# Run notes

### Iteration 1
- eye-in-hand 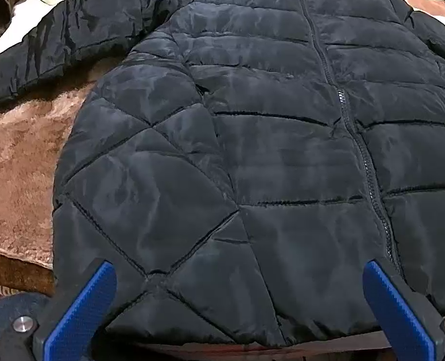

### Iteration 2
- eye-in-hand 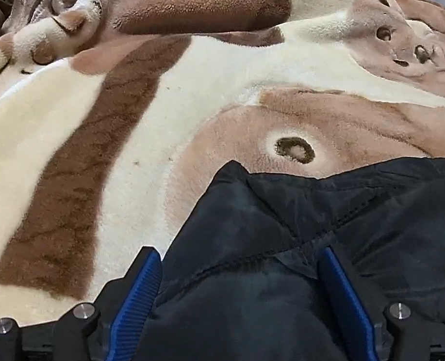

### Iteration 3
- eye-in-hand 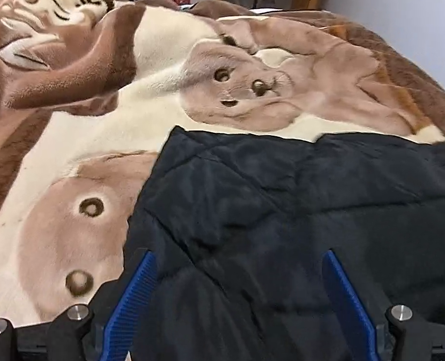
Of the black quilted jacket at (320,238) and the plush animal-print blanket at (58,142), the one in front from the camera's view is the black quilted jacket.
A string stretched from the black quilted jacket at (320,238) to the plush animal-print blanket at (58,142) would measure 38.5 centimeters.
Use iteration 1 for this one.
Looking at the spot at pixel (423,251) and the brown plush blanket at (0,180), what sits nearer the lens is the spot at pixel (423,251).
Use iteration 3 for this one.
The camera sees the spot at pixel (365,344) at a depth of 6.9 centimeters.
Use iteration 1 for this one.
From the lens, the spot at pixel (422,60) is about 32.4 centimeters away.
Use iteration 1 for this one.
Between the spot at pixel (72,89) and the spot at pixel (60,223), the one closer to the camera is the spot at pixel (60,223).
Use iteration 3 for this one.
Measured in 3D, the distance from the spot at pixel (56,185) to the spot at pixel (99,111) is 16.8 centimeters.
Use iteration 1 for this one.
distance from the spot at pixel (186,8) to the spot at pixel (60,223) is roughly 32.7 centimeters
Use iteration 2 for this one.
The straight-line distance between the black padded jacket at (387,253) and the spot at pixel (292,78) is 21.6 centimeters.
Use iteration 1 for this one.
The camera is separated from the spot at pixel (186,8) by 35.9 centimeters.
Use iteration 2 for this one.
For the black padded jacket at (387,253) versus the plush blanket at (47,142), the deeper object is the plush blanket.
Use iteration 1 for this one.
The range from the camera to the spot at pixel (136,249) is 17.3 centimeters.
